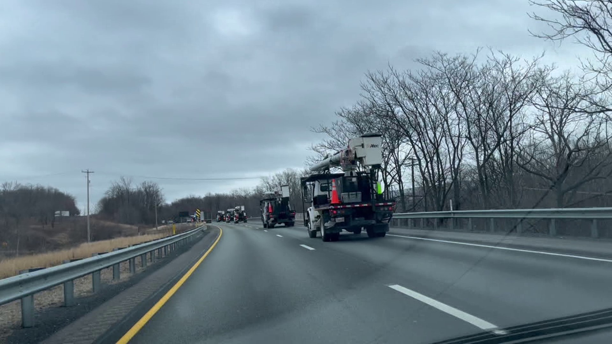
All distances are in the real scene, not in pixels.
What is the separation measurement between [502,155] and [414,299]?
24.1 meters

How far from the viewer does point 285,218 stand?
50.5 meters

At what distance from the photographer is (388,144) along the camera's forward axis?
1496 inches

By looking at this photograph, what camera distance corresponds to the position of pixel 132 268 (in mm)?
14695

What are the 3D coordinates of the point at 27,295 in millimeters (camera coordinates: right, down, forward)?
(-3924, 1743, 7434)

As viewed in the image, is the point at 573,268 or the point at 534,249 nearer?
the point at 573,268

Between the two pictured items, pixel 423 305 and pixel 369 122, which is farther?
pixel 369 122

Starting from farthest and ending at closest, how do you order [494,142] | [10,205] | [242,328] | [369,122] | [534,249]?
[10,205]
[369,122]
[494,142]
[534,249]
[242,328]

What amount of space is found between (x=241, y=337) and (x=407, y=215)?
76.4 feet

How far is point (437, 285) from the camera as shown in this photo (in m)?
9.58

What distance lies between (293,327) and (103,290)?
6210 mm

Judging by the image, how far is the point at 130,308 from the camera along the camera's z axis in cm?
888

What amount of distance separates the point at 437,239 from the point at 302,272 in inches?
329

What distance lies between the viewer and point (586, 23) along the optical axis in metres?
16.5

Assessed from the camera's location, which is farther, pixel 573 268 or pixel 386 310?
pixel 573 268

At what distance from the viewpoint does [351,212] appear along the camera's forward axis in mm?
21859

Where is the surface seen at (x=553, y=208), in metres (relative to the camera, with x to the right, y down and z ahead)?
(8.10, 1.21, 17.30)

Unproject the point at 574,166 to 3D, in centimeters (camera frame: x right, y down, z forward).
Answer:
(1279, -28, 2511)

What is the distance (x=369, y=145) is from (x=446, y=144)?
1396 centimetres

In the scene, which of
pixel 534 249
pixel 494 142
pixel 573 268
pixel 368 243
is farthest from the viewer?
pixel 494 142

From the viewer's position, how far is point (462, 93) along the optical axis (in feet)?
103

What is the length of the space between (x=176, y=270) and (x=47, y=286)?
709cm

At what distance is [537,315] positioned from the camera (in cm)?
679
